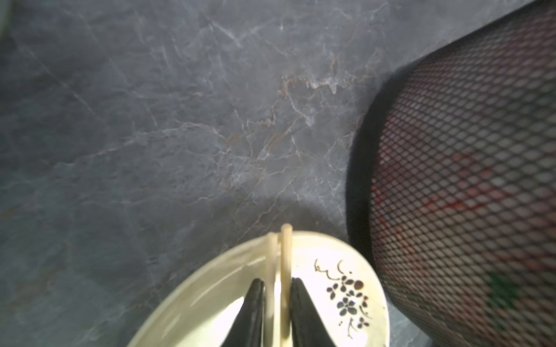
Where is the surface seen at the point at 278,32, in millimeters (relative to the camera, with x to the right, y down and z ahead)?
(1, -69, 100)

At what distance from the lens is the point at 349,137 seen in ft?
0.406

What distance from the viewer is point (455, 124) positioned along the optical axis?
2.97 inches

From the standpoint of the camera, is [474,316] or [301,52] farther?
[301,52]

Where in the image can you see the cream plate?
(210, 288)

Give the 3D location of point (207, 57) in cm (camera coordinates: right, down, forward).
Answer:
(-3.1, -5.0, 8.8)

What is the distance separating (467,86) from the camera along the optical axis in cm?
7.7

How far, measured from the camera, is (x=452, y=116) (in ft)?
0.253

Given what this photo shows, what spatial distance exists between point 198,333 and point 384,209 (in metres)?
0.105

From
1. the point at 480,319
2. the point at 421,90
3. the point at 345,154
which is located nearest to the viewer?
the point at 480,319

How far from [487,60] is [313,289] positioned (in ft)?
0.420

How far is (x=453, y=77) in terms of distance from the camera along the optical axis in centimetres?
8.5

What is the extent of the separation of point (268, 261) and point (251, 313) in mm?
22

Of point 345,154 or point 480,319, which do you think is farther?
point 345,154

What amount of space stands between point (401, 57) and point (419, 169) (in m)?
0.097

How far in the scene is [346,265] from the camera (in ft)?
0.371

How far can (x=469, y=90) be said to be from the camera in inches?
2.98

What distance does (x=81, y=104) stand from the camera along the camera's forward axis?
7.2cm
